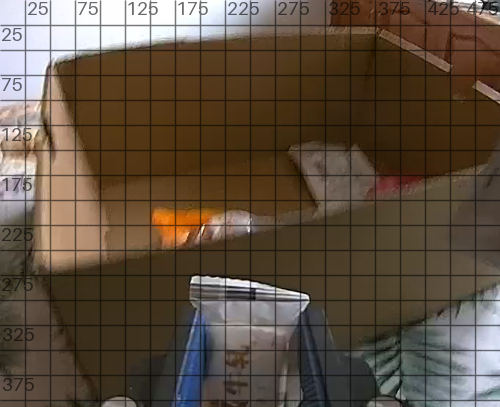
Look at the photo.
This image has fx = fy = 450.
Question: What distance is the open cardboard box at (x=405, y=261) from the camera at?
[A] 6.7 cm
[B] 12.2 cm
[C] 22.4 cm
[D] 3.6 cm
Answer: [C]

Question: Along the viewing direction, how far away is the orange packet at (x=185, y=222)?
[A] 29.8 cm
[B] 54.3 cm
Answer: [A]

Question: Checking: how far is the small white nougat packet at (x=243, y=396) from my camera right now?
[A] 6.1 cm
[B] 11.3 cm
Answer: [B]

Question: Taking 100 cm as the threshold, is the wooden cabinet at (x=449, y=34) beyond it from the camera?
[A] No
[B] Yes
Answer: [B]

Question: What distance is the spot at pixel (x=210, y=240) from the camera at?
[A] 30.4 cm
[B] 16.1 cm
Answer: [B]

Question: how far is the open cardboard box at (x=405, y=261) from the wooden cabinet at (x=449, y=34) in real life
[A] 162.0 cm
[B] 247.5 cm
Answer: [A]

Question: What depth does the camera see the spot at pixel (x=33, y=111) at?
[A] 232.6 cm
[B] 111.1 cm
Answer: [B]

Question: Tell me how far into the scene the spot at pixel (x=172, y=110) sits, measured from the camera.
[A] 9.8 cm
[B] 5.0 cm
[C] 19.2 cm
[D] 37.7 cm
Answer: [D]

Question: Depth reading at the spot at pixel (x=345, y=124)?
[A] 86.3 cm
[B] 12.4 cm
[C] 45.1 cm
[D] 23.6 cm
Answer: [C]

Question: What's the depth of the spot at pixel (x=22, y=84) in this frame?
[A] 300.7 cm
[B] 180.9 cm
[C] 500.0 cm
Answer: [B]

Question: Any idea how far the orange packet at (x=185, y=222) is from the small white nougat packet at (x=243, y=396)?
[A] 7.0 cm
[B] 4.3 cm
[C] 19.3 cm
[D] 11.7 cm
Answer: [C]

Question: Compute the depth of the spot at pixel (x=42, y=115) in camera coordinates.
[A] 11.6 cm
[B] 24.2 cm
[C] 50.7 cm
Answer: [B]

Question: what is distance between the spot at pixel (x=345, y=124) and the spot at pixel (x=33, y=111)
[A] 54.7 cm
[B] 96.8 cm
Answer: [B]

